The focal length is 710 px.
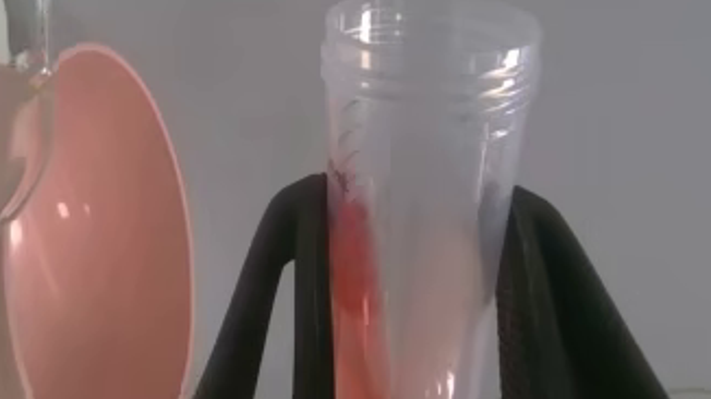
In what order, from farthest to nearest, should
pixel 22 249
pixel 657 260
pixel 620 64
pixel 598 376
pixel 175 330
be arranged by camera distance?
pixel 657 260 > pixel 620 64 > pixel 175 330 > pixel 22 249 > pixel 598 376

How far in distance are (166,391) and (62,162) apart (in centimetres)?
9.8

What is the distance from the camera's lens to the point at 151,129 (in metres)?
0.284

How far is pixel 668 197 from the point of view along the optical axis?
358 millimetres

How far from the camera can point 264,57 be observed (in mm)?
324

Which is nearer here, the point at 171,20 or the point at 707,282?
the point at 171,20

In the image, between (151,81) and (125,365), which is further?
(151,81)

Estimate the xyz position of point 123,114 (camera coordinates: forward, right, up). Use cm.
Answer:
(27.4, -9.0, 3.3)

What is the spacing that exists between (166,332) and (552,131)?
7.86 inches

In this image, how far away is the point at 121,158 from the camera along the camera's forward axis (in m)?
0.286

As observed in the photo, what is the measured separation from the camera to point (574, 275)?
100mm

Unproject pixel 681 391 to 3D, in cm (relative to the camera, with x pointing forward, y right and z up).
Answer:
(42.2, 19.7, -11.6)

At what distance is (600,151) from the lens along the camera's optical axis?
346 millimetres

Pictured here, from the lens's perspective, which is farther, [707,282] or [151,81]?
[707,282]

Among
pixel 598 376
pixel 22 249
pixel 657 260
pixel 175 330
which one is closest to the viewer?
pixel 598 376

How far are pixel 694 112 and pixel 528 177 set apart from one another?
0.268 ft

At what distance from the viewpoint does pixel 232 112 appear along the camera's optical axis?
33.7 cm

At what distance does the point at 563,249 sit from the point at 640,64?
251mm

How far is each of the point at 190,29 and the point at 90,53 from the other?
9.2 centimetres

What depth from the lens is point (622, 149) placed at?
0.345 m

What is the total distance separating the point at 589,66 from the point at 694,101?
2.16 inches

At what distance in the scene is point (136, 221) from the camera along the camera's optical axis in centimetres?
29.7

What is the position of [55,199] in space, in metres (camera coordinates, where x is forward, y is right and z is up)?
(0.277, -0.118, 0.000)
